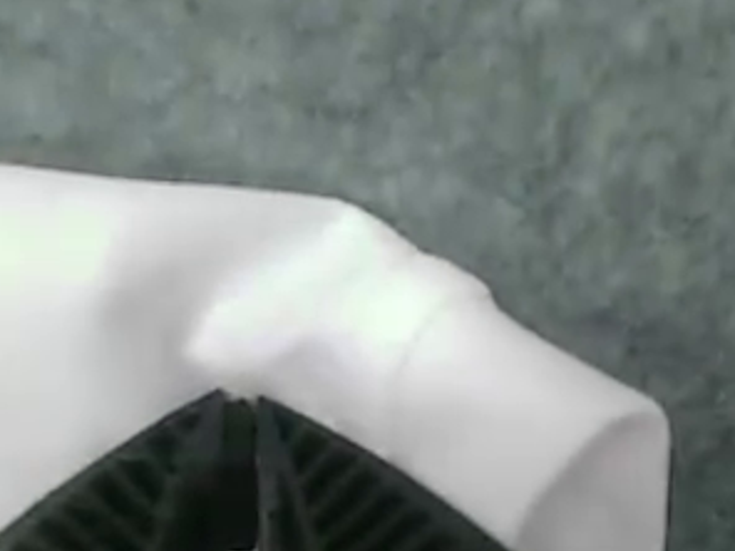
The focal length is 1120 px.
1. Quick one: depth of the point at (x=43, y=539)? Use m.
Approximately 0.100 metres
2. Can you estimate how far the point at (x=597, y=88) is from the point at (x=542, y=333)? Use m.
Approximately 0.026 metres
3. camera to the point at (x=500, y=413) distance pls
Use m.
Approximately 0.112 metres
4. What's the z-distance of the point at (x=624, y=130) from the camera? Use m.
Approximately 0.112 metres
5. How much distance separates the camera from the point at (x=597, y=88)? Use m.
Approximately 0.110 metres
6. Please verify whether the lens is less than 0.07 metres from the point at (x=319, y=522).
Nope
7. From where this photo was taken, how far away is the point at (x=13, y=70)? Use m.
Approximately 0.107 metres
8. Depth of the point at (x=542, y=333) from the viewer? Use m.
Approximately 0.117 metres
